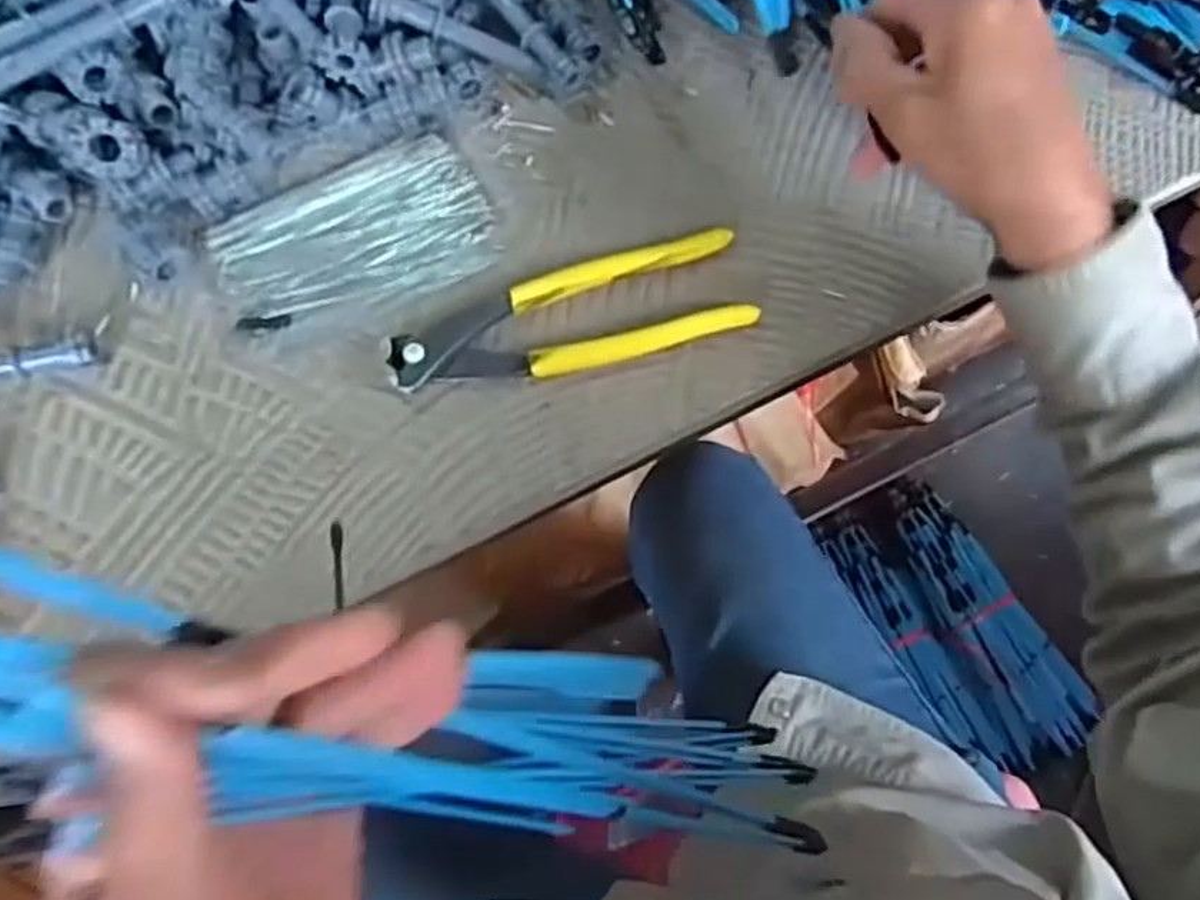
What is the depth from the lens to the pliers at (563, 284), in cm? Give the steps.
Edge pixels: (396, 336), (724, 252)
Physical span across the view ≈ 15.7 cm
Span in pixels = √((724 - 396)² + (336 - 252)²) = 339 px
Focal length ≈ 920 px
Depth = focal length × physical span / span in pixels = 920 × 15.7 / 339 = 42.6 cm
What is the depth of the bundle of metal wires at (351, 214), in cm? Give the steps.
Edge pixels: (226, 296), (480, 182)
Physical span across the view ≈ 13.3 cm
Span in pixels = √((480 - 226)² + (296 - 182)²) = 278 px
Depth = focal length × physical span / span in pixels = 920 × 13.3 / 278 = 44.0 cm
